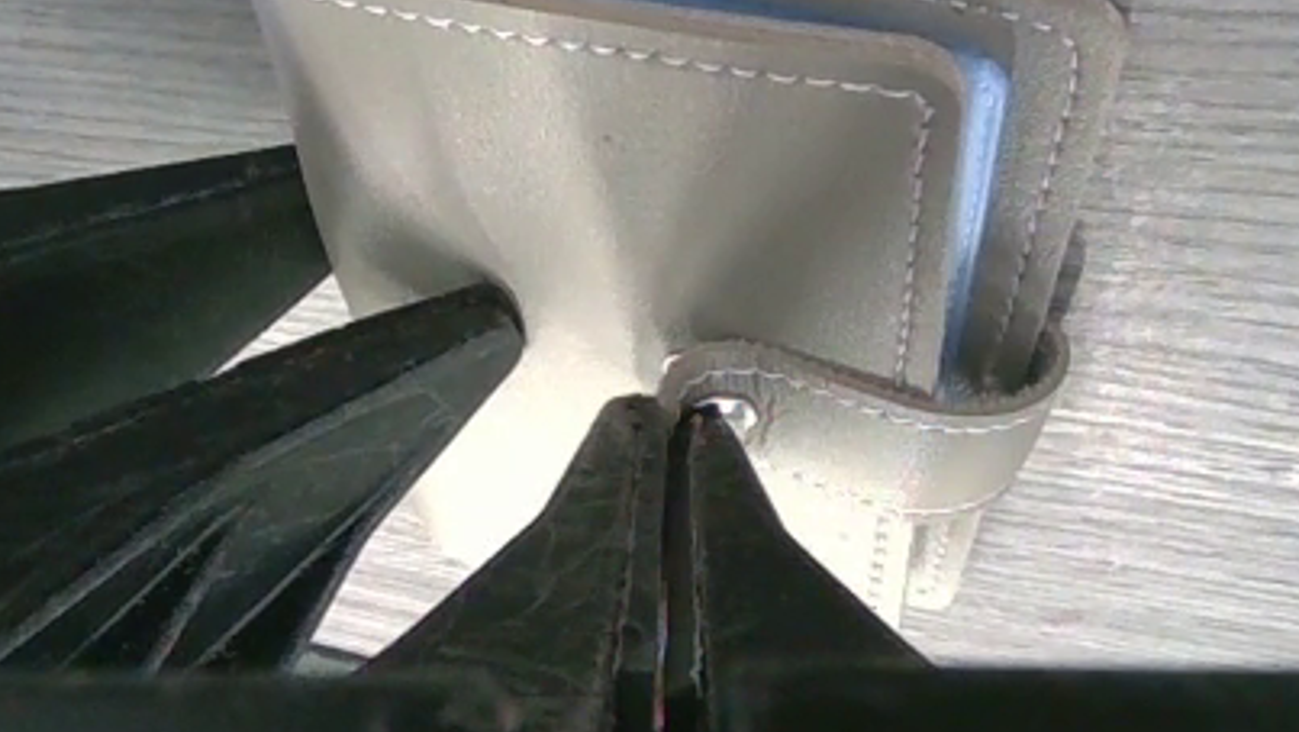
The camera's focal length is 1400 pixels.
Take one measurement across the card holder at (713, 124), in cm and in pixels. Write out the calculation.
Physical size ≈ 7.9 cm
Edge pixels: (310, 184), (1050, 315)
Size in pixels = √((1050 − 310)² + (315 − 184)²) = 752 px
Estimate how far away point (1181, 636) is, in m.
0.192
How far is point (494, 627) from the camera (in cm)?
8.6
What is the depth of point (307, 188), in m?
0.151
